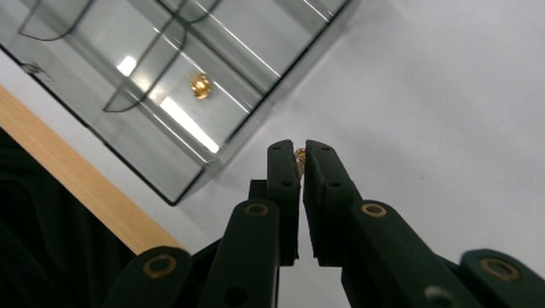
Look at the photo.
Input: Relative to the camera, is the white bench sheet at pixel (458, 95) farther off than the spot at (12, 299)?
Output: No.
